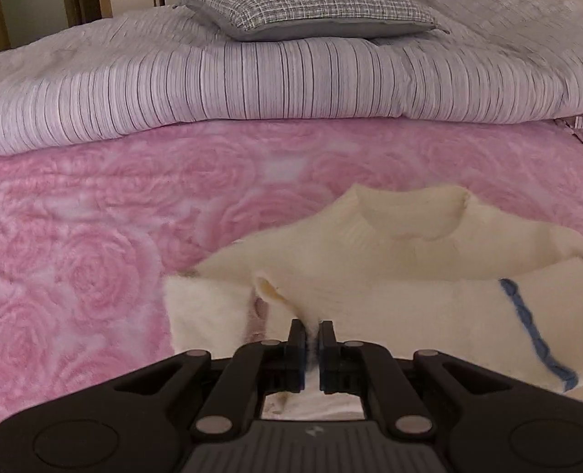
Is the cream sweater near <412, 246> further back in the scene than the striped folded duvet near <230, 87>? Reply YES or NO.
NO
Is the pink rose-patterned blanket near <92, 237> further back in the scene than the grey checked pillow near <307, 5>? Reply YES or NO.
NO
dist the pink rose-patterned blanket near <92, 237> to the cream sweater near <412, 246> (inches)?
Estimated: 13.4 in.
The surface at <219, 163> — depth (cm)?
Around 41.2 cm.
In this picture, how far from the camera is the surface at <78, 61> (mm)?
Approximately 446 mm.
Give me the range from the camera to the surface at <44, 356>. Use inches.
I'd estimate 9.6 in.
